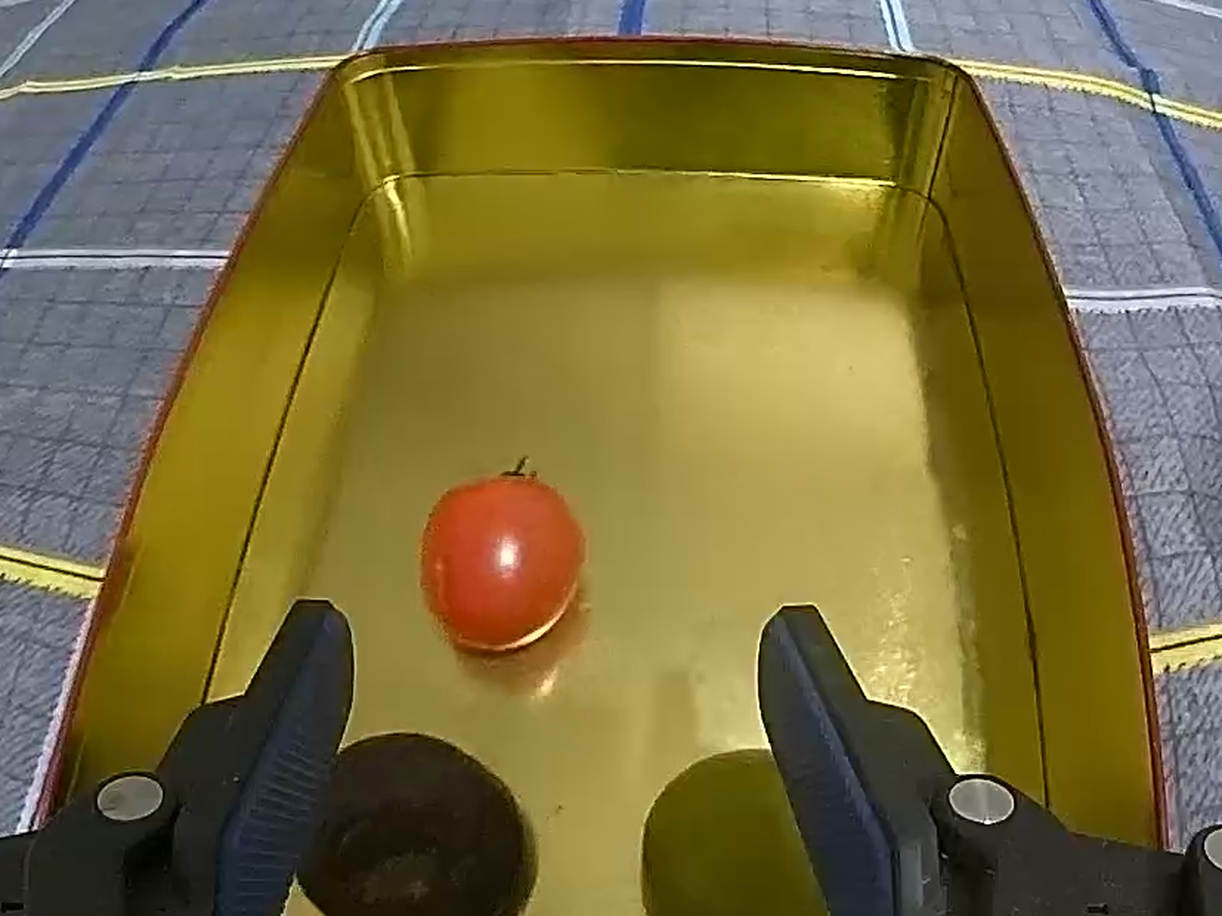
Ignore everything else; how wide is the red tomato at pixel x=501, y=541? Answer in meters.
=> 0.031
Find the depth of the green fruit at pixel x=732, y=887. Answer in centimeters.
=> 12.3
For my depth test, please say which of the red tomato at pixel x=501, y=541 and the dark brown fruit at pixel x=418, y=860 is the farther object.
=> red tomato
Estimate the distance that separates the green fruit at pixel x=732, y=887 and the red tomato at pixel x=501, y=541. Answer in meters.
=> 0.074
